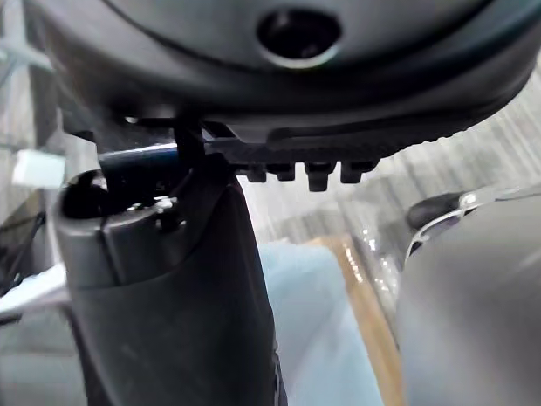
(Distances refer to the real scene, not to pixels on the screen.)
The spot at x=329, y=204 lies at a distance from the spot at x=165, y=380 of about 61.9 cm.
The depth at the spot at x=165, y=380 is 6.1 cm.
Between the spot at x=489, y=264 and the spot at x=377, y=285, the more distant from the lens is the spot at x=377, y=285.
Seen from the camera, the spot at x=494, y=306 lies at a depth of 14.7 cm.
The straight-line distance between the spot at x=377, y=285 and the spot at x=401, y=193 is 22.4 cm.
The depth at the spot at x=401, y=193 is 58.2 cm.
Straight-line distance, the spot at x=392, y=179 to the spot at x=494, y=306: 47.8 cm.
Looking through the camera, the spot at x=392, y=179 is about 58.8 cm away.
